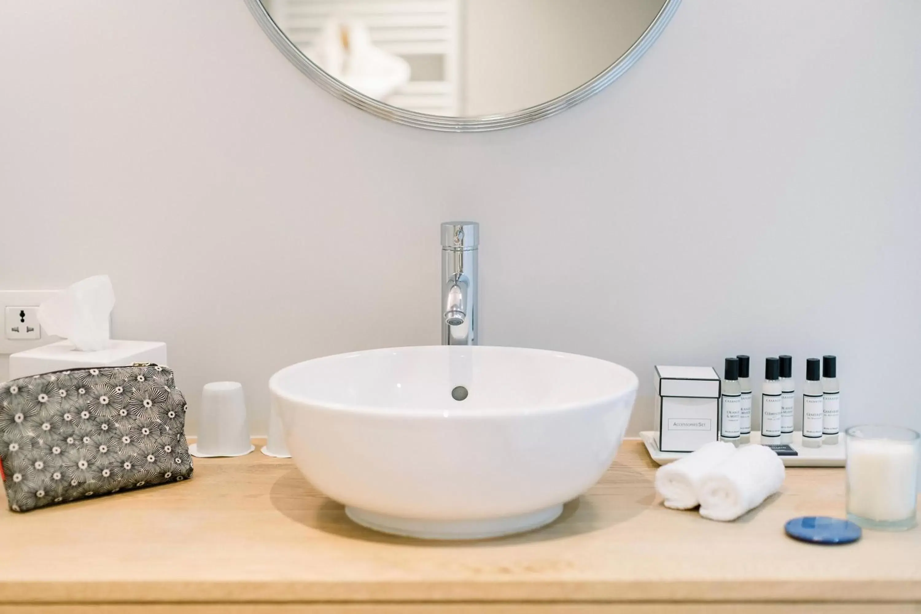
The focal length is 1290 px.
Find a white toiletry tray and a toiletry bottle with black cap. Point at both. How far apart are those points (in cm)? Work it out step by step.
White toiletry tray: pixel (798, 460), depth ≈ 149.2 cm
Toiletry bottle with black cap: pixel (812, 405), depth ≈ 152.3 cm
Gap across the image ≈ 6.6 cm
Depth gap = 152.3 − 149.2 = 3.1 cm
Total distance = √(gap across the image² + depth gap²) = √(6.6² + 3.1²) = 7.3 cm
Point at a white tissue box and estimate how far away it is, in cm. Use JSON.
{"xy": [83, 359], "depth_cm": 147.4}
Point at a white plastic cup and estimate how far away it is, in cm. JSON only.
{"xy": [222, 421], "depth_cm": 153.7}
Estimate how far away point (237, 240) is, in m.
1.622
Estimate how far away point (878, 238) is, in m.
1.605
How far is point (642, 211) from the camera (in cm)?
160.9
